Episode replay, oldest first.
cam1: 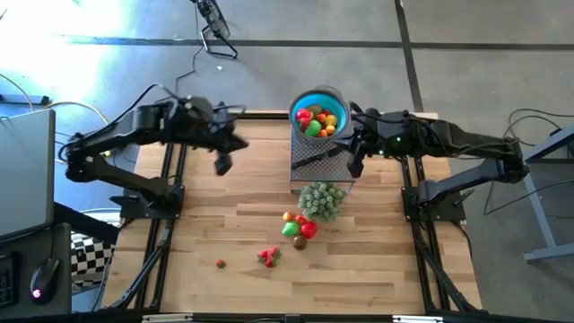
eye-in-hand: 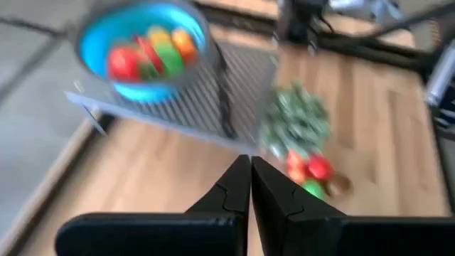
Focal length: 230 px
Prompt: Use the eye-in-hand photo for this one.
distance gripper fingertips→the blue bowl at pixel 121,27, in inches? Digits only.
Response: 15.4

